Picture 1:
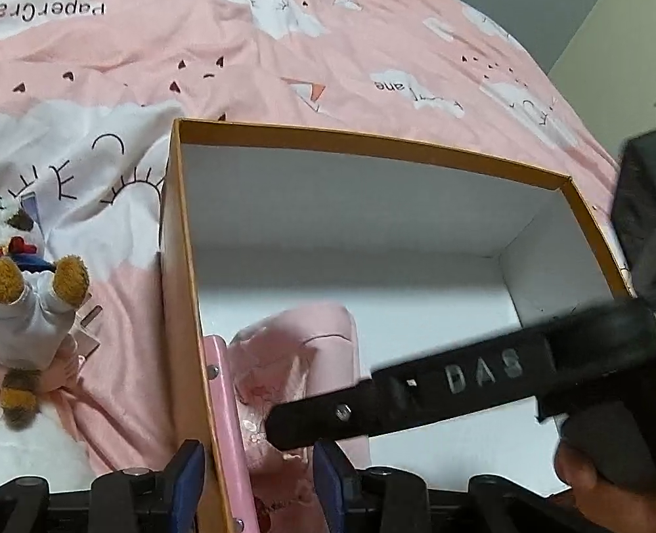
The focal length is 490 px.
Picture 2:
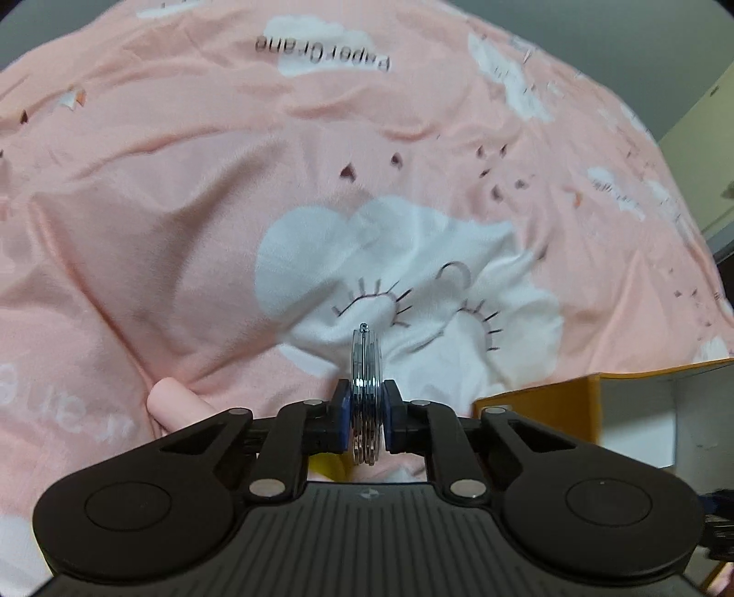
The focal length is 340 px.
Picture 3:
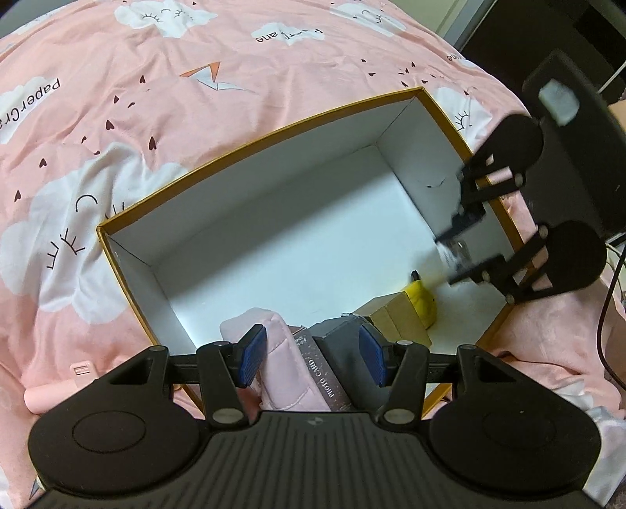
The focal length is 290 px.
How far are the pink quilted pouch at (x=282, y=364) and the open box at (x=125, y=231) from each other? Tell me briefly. The distance is about 131 mm.
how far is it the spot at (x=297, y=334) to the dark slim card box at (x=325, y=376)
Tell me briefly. Approximately 38 mm.
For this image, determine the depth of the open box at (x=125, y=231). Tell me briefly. That's 157 mm.
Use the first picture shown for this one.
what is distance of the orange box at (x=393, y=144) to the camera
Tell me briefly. I'd estimate 281 mm.
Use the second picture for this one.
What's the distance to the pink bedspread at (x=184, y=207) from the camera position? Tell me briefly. That's 144 mm.
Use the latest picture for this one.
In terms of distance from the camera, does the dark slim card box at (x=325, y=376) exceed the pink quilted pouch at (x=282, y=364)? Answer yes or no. yes
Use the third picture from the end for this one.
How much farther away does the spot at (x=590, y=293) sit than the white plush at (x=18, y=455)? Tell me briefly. About 157 mm.
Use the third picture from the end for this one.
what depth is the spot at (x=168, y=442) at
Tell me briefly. 249 mm.
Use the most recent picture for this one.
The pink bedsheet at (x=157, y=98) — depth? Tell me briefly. 259 mm, roughly.
